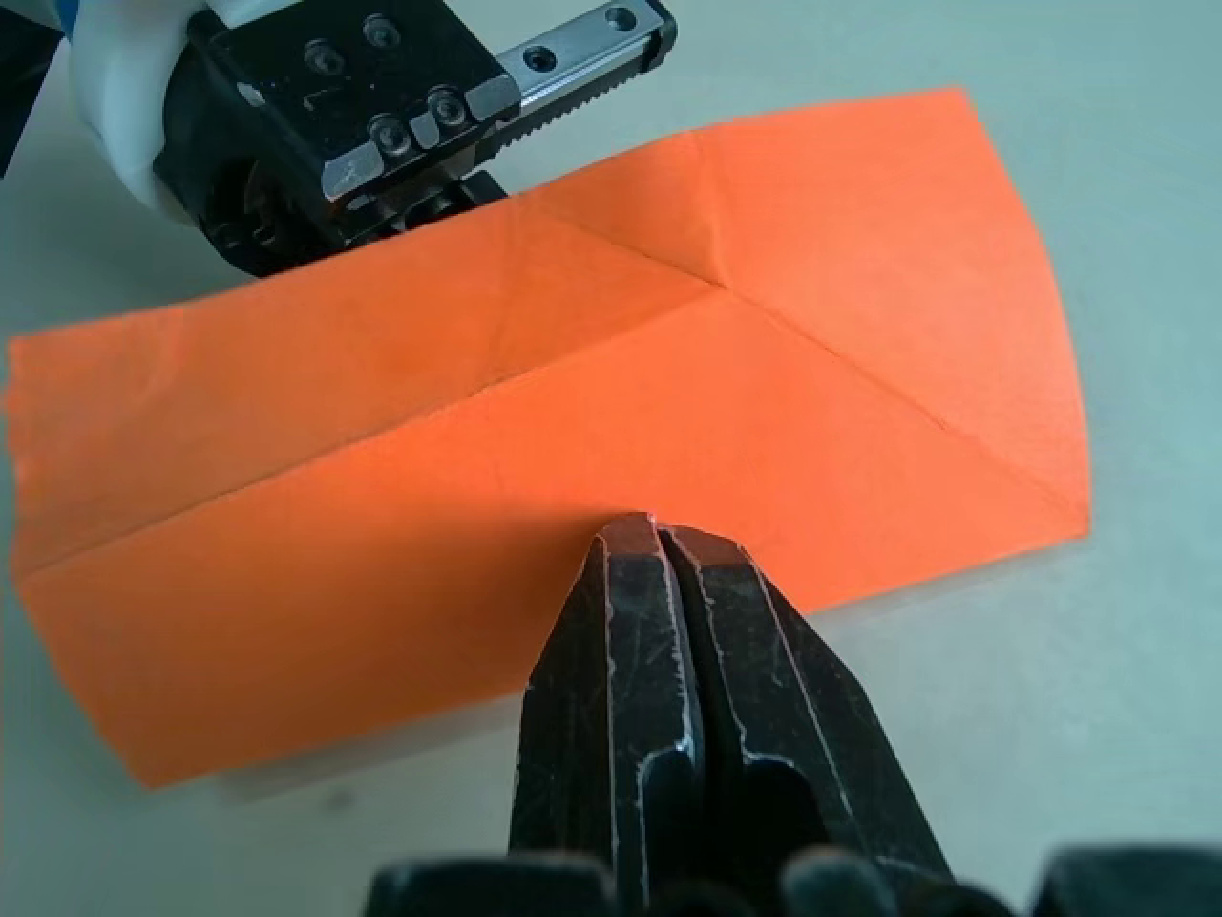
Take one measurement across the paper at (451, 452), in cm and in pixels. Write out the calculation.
Physical size ≈ 15.3 cm
Endpoints: (15, 571), (1054, 288)
Size in the image = √((1054 - 15)² + (571 - 288)²) = 1077 px
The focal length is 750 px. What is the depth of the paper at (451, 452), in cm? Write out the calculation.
Distance = focal length × physical size / size in the image = 750 × 15.3 / 1077 = 10.7 cm
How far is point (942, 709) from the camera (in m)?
0.112
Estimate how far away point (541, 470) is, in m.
0.104
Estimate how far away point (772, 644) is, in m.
0.069
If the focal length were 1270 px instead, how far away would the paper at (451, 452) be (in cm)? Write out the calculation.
Distance = focal length × physical size / size in the image = 1270 × 15.3 / 1077 = 18.0 cm
